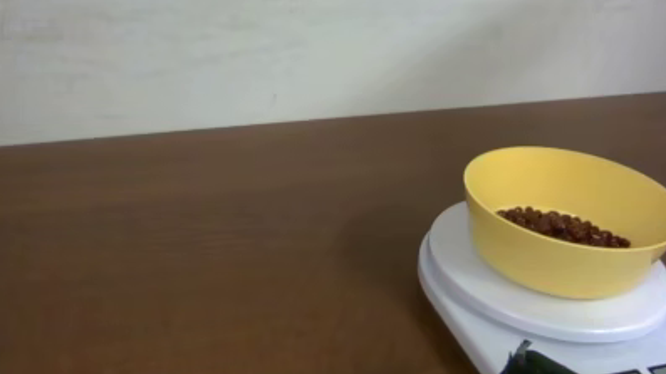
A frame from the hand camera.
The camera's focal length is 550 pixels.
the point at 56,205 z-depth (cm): 45
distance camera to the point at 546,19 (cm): 68
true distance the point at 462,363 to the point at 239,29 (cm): 40
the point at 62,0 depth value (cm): 50
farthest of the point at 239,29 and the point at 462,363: point at 239,29
